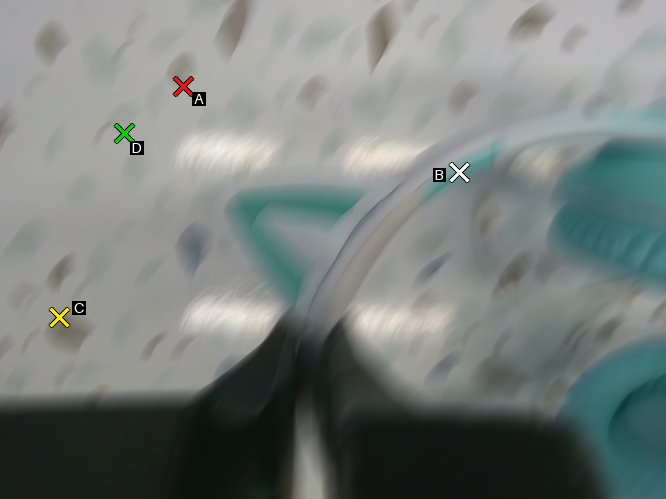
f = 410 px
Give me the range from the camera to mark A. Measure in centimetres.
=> 21
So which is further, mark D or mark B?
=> mark D
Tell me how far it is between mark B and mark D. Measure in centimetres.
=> 18
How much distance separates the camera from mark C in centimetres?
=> 22
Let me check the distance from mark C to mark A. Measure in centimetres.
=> 14
